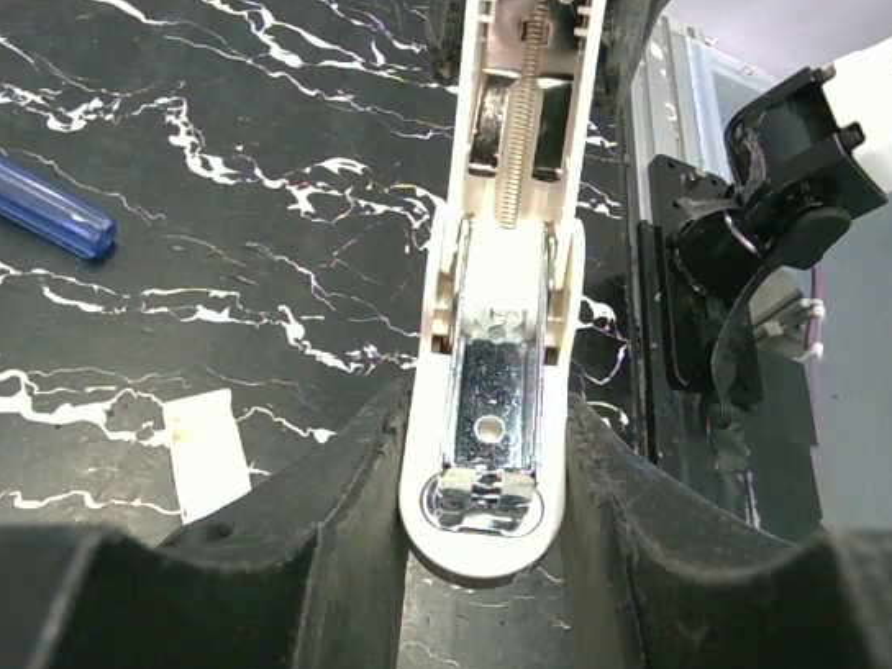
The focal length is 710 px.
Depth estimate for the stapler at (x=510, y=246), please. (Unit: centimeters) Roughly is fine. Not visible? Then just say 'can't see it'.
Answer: 13cm
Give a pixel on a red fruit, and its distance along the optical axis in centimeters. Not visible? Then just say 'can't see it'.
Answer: can't see it
